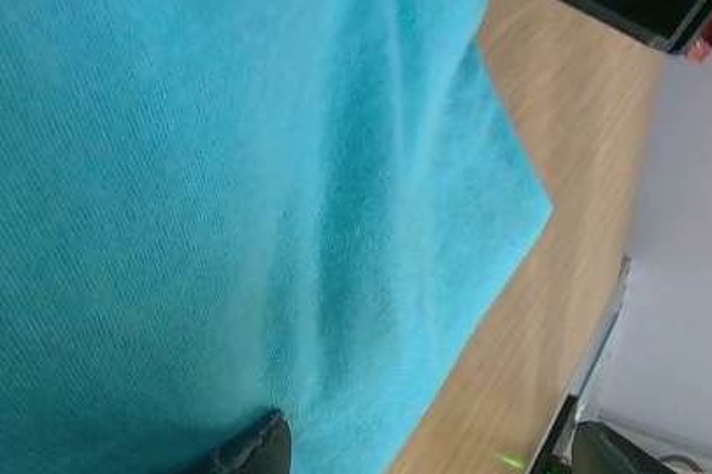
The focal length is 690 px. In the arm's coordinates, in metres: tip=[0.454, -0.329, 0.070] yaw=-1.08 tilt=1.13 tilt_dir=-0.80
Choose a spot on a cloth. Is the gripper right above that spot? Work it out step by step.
Cloth: at (213, 185)
Where the gripper would land: (299, 376)
Gap right in the picture ~ -0.012 m
Gap up in the picture ~ 0.052 m
Picture right, in the arm's axes = (cos(yaw), sin(yaw)) = (cos(-1.08), sin(-1.08)) = (0.471, -0.882)
Picture up, in the arm's axes = (-sin(yaw), cos(yaw)) = (0.882, 0.471)
Move = gap right * picture right + gap up * picture up = -0.012 * (0.471, -0.882) + 0.052 * (0.882, 0.471) = (0.040, 0.035) m
Goal = tip + move = (0.454, -0.329) + (0.040, 0.035) = (0.494, -0.294) m
Length of the move = sqrt(0.040**2 + 0.035**2) = 0.053 m
Lined up (within 0.02 m)? 0.053 >= 0.02, so no
